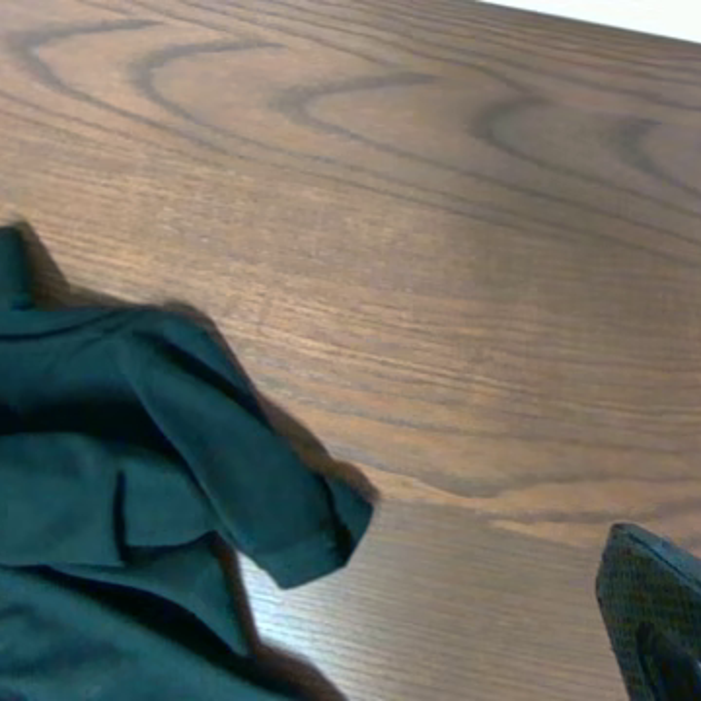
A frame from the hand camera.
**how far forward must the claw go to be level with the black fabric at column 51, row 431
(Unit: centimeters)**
Roughly 26.1 cm ahead of the tips.

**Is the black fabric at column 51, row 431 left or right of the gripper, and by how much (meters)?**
0.144 m to the left, more or less.

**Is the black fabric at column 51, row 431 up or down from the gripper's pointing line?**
It's down in the gripper's frame.

